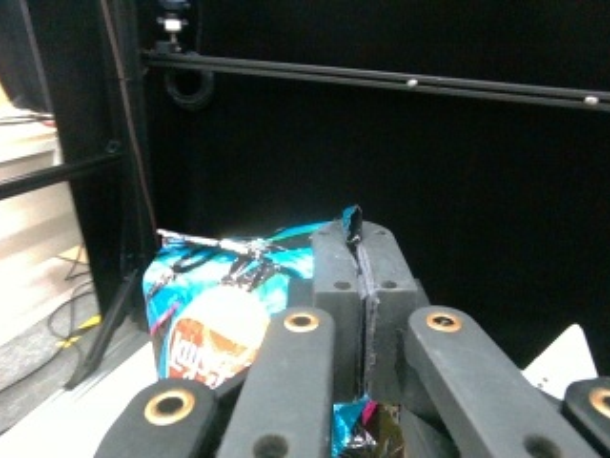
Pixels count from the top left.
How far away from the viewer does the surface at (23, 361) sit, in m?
About 1.501 m.
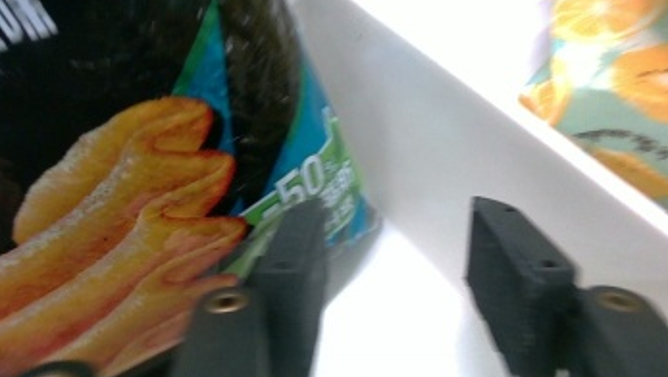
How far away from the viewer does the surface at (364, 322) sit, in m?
About 0.150 m.
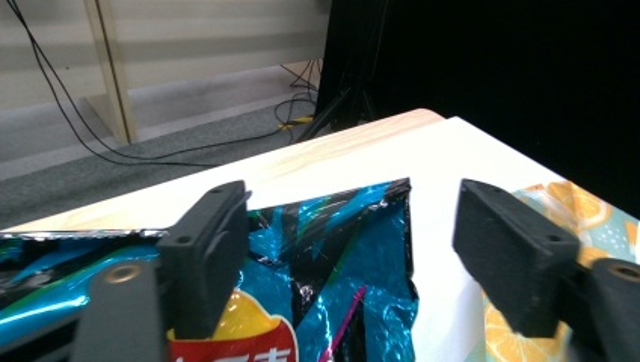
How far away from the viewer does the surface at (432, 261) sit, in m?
About 0.316 m.
